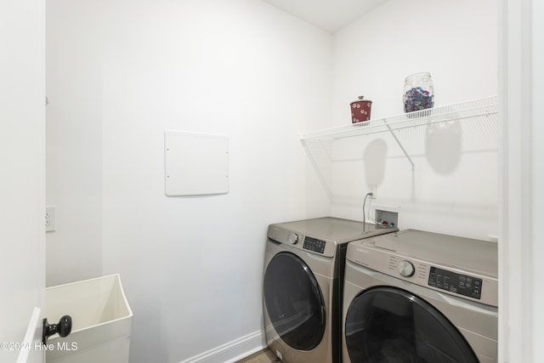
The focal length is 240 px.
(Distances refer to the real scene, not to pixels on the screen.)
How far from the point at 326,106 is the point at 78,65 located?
1844 millimetres

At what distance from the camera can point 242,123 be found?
177 cm

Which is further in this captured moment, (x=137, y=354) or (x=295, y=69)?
(x=295, y=69)

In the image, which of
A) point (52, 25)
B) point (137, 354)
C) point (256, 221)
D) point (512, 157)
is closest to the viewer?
point (512, 157)

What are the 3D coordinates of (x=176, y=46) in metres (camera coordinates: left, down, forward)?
(0.59, -0.83, 1.49)

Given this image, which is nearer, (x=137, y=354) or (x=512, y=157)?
(x=512, y=157)

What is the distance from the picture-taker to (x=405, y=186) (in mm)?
1755

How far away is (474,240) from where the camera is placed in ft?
4.59

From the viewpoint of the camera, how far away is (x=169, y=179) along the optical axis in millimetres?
1475

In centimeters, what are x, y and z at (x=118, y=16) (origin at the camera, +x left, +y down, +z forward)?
(83, -89, 131)

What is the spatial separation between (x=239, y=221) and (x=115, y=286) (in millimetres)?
807

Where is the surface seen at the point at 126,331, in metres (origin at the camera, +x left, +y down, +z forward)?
(0.54, 0.56, 0.91)

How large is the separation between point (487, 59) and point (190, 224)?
200cm

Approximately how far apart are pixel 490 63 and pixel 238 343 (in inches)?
93.9

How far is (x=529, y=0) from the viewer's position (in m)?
0.39

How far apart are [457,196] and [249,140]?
1410 mm

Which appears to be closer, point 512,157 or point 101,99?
point 512,157

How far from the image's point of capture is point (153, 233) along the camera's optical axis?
1.44 metres

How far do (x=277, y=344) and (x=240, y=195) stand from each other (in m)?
1.09

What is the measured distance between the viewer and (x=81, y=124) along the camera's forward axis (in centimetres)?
123

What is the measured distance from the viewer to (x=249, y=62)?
1.80 meters

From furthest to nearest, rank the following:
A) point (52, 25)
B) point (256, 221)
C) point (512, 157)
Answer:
point (256, 221), point (52, 25), point (512, 157)

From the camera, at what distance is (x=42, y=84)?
2.02 ft
